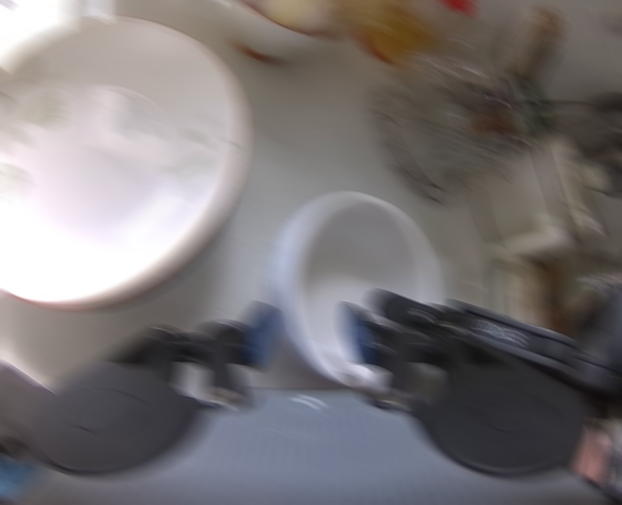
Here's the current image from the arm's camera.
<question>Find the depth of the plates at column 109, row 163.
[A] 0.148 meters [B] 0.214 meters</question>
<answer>A</answer>
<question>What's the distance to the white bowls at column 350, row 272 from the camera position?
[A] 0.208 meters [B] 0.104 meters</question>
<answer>A</answer>
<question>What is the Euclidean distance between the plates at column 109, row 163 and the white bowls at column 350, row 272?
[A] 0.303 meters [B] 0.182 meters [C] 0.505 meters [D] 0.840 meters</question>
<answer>B</answer>
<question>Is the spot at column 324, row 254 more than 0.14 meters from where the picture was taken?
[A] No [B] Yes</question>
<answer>B</answer>
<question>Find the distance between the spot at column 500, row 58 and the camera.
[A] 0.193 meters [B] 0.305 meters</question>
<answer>B</answer>
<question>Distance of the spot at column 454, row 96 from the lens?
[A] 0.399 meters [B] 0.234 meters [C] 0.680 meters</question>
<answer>B</answer>
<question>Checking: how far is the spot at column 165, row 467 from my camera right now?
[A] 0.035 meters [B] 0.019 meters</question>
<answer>A</answer>
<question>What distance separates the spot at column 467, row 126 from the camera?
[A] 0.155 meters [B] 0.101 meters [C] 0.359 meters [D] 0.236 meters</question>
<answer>D</answer>
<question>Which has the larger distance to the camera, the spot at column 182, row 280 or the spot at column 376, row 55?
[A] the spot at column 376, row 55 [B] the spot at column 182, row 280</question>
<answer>A</answer>
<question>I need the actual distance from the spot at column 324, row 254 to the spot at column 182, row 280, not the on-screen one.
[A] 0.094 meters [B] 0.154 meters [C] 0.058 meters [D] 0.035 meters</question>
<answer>A</answer>
